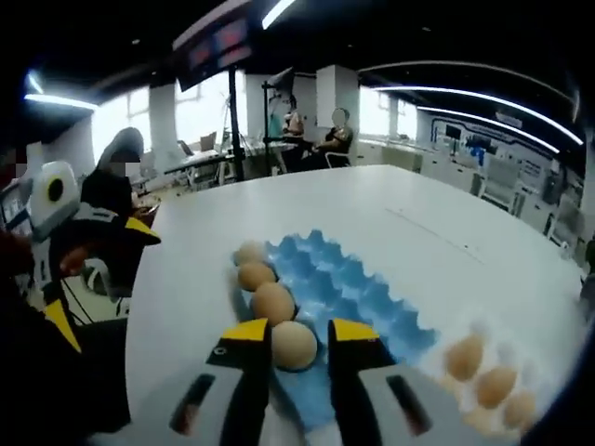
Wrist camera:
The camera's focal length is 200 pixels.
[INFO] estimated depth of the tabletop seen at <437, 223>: 15.7 inches.
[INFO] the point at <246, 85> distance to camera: 139.8 inches.
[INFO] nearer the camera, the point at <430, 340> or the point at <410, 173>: The point at <430, 340>.
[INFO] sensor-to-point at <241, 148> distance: 33.0 inches.
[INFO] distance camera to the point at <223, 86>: 130.6 inches.
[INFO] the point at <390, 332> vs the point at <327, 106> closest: The point at <390, 332>.
